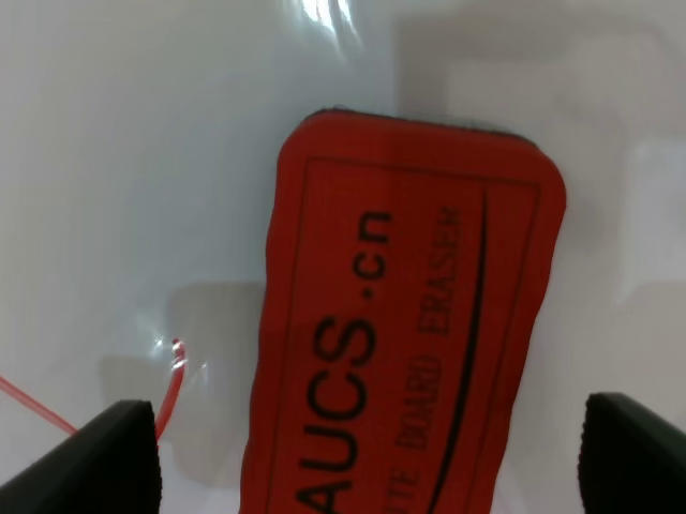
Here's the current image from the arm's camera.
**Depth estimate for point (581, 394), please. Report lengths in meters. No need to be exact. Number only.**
0.16

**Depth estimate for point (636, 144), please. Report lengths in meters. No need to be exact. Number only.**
0.14

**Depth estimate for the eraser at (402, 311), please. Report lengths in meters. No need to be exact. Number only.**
0.13

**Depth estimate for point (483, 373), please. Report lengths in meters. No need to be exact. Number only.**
0.14

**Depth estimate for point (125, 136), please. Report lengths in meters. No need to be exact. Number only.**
0.14

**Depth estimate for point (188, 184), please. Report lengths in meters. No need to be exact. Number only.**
0.14

